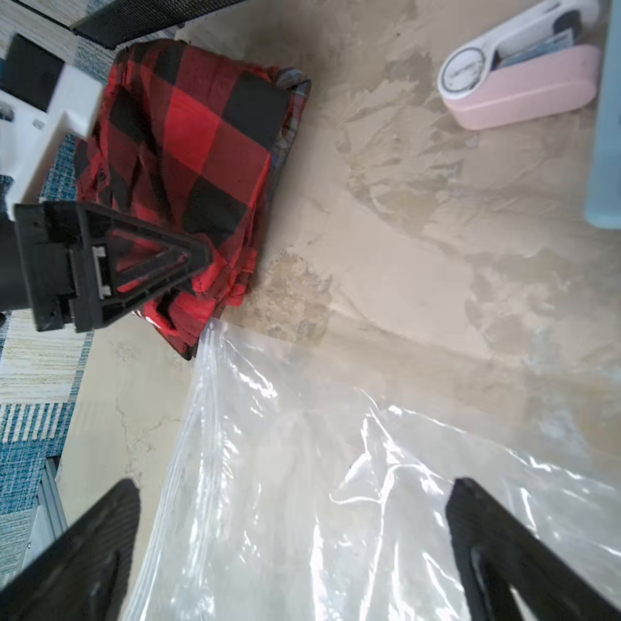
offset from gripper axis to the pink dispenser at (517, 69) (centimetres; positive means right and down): (10.5, -10.9)
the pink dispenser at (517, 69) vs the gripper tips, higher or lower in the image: higher
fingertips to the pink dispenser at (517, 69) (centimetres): 20.1
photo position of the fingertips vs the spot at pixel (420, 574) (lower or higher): higher
